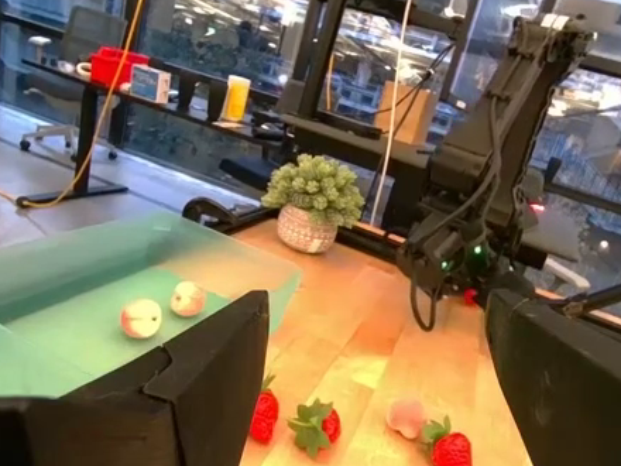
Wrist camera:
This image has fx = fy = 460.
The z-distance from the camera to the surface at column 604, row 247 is 281.4 cm.
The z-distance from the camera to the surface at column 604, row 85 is 266.3 cm.
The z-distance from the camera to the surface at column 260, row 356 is 9.8 cm.
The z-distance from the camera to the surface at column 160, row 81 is 237.0 cm.
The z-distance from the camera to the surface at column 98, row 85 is 256.8 cm.
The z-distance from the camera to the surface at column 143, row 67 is 237.9 cm.
